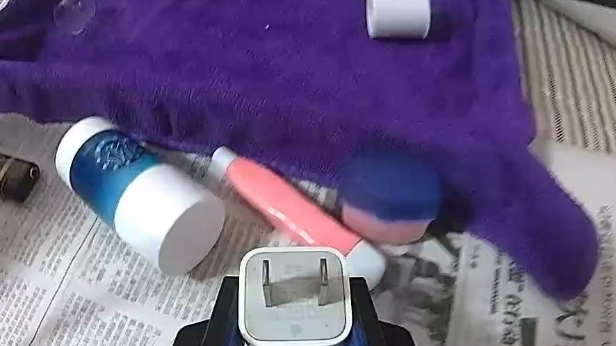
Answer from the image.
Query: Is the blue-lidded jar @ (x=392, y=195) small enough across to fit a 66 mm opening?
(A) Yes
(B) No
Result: A
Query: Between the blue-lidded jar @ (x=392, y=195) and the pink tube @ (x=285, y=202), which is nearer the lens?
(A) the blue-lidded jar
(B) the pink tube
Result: A
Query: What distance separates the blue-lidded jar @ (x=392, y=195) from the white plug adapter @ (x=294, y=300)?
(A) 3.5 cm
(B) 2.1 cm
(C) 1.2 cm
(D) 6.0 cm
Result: D
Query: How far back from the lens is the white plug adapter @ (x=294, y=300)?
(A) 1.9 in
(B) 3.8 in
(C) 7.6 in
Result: B
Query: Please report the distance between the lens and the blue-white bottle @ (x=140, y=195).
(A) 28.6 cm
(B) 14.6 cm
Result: B
